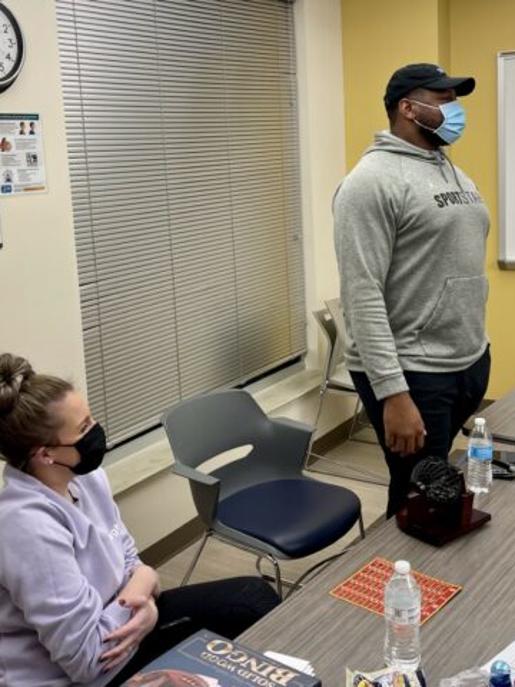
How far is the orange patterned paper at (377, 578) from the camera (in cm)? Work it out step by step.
Edge pixels: (330, 594), (461, 588)
Real size ≈ 25.1 cm
Size in the image = √((461 - 330)² + (594 - 588)²) = 131 px
Focal length ≈ 850 px
Distance from the camera = focal length × real size / size in the image = 850 × 25.1 / 131 = 162.9 cm
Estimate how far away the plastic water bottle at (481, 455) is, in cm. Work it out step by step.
Edge pixels: (481, 417), (478, 494)
Real size ≈ 19.1 cm
Size in the image = √((481 - 478)² + (494 - 417)²) = 77 px
Distance from the camera = focal length × real size / size in the image = 850 × 19.1 / 77 = 210.8 cm
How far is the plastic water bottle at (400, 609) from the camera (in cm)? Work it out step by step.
Edge pixels: (401, 560), (401, 671)
Real size ≈ 18.6 cm
Size in the image = 671 - 560 = 111 px
Distance from the camera = focal length × real size / size in the image = 850 × 18.6 / 111 = 142.4 cm
